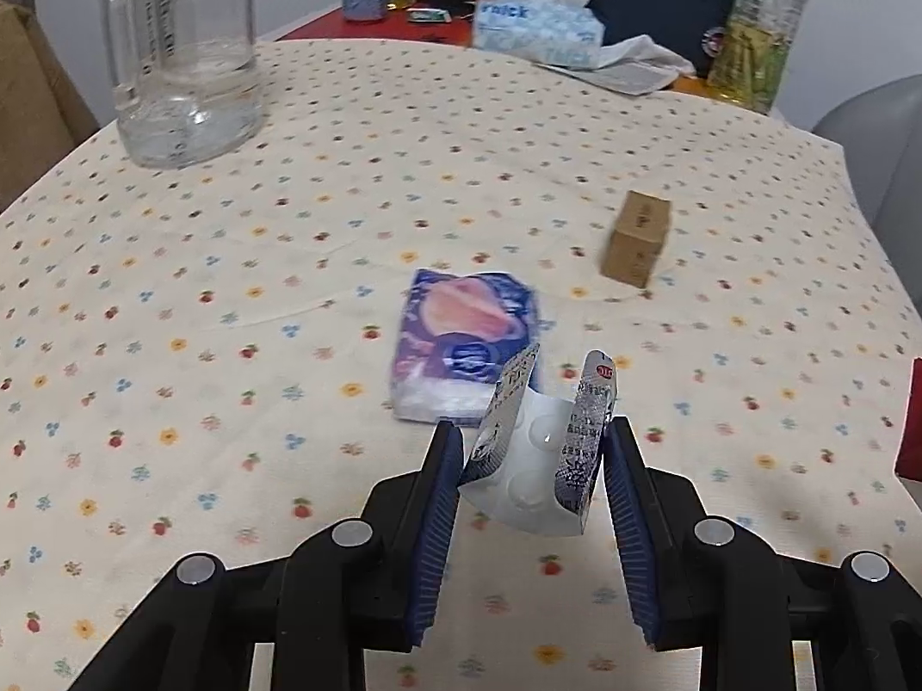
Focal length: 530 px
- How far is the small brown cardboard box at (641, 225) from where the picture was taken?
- 27 cm.
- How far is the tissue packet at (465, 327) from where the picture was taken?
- 21 cm.
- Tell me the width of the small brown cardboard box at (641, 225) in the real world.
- 3 cm.
